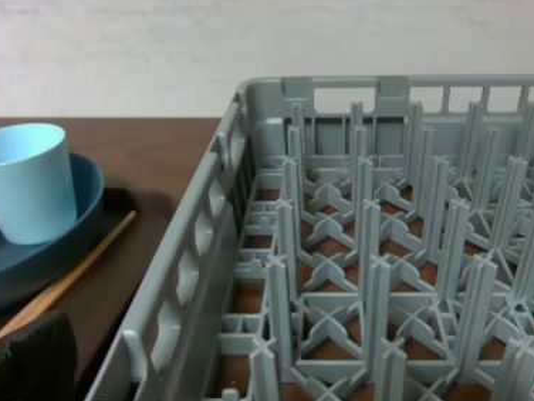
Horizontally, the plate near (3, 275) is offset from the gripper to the left.
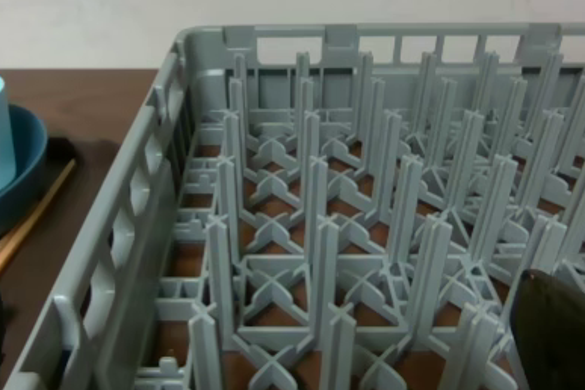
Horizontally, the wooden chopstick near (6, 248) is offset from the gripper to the left.
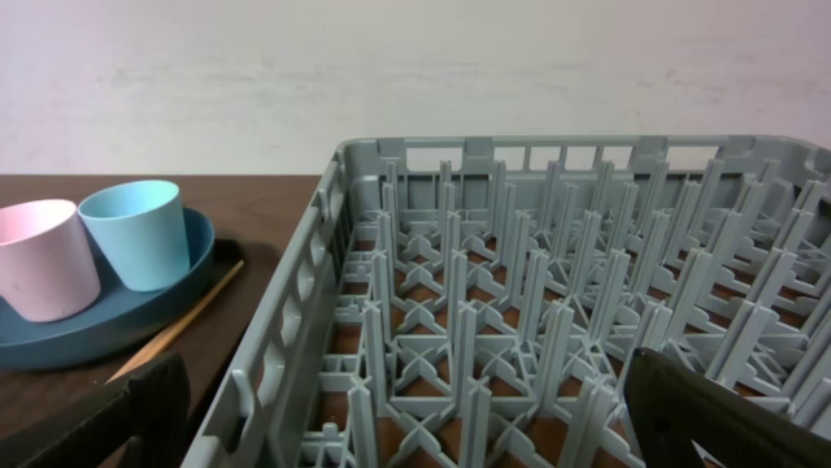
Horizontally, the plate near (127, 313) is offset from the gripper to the left.
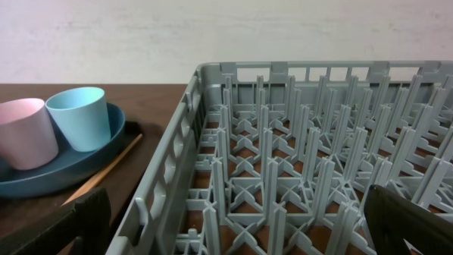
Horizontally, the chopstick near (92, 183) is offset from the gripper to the left.
